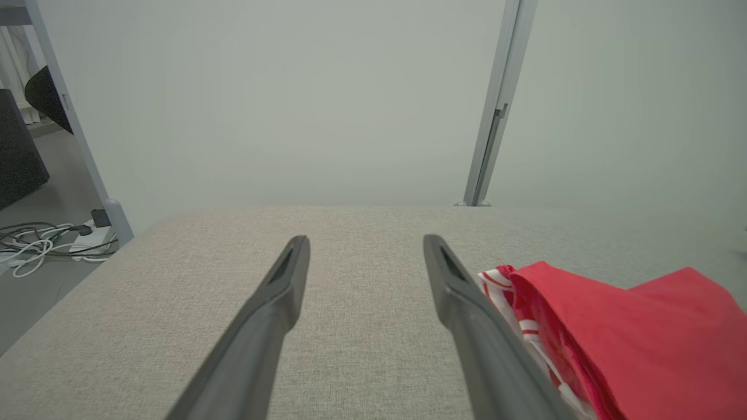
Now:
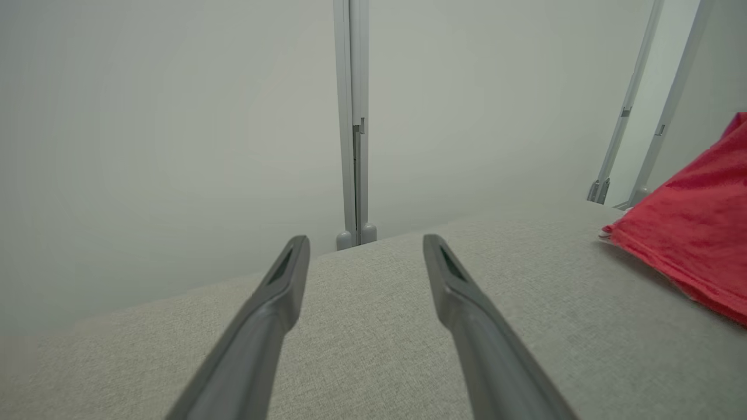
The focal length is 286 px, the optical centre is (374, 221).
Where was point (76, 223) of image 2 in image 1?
[284, 149]
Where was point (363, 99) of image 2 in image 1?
[511, 88]
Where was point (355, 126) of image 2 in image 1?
[496, 110]
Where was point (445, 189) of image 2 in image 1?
[569, 186]
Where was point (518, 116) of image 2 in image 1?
[673, 126]
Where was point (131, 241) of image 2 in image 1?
[312, 170]
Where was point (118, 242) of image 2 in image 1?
[304, 169]
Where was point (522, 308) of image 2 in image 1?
[617, 269]
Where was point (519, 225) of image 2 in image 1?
[639, 222]
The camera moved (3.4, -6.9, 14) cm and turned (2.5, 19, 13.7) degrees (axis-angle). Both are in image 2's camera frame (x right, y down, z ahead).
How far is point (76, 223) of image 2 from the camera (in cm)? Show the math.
Match in image 1: (284, 149)
Lens distortion: too large to triangulate
Depth ≈ 46.5 cm
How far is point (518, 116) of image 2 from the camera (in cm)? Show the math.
Match in image 1: (673, 126)
Lens distortion: too large to triangulate
Depth ≈ 81.5 cm
